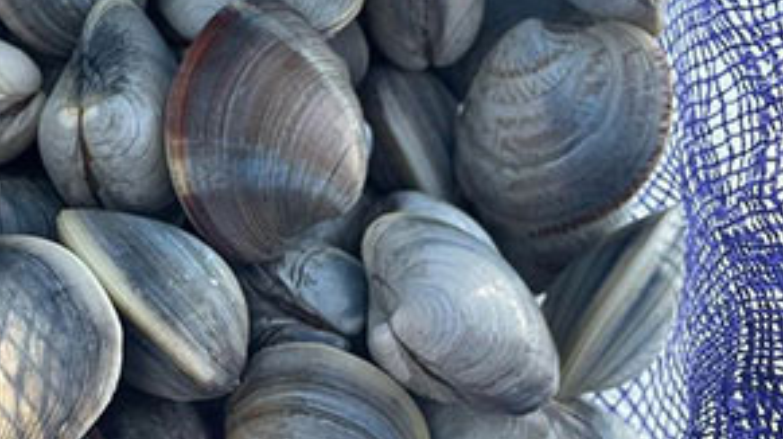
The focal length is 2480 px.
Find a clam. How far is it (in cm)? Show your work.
Position in the image: (566, 146)
Edge pixels: (512, 262), (609, 22)
Span in the image = sqrt((609 - 512)**2 + (262 - 22)**2) = 259 px
Physical span ~ 7.4 cm
Distance = focal length * physical span / span in the image = 2480 * 7.4 / 259 = 70.9 cm
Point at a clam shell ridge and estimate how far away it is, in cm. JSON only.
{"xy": [262, 130], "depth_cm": 66.7}
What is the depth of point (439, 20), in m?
0.71
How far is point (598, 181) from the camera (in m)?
0.71
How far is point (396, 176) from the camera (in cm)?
72.9
